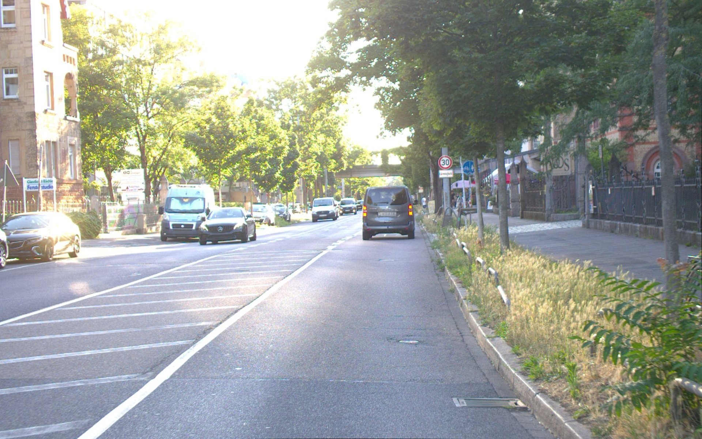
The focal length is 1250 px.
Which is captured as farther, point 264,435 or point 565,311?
point 565,311

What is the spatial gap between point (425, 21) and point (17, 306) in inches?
312

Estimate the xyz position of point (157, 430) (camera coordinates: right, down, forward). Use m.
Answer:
(-1.30, 1.45, 8.50)

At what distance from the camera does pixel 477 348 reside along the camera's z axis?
13.3 meters

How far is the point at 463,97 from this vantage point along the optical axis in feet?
69.6

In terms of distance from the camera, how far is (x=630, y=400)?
22.1 ft

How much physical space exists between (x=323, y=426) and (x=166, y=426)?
1075mm

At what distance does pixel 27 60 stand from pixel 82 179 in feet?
26.9

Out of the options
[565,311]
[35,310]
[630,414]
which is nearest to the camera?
[630,414]

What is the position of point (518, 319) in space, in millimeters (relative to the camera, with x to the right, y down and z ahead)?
(1801, 1097, 13314)

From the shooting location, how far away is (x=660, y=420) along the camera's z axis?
264 inches

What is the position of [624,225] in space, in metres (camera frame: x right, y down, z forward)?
(7.69, 0.30, 34.95)

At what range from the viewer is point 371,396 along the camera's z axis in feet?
32.9

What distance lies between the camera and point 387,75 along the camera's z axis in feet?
175

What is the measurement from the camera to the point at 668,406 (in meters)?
6.86

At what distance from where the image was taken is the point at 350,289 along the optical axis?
21.0 meters

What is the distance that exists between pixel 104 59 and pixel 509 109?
61.2 m

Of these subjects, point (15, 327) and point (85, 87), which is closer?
point (15, 327)

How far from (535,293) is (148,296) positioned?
26.6 ft

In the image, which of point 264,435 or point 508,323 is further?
point 508,323

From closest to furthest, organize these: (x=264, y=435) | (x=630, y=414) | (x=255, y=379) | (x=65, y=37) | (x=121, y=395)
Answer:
(x=630, y=414), (x=264, y=435), (x=121, y=395), (x=255, y=379), (x=65, y=37)

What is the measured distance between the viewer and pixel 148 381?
10.7 m

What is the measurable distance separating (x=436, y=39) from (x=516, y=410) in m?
13.5
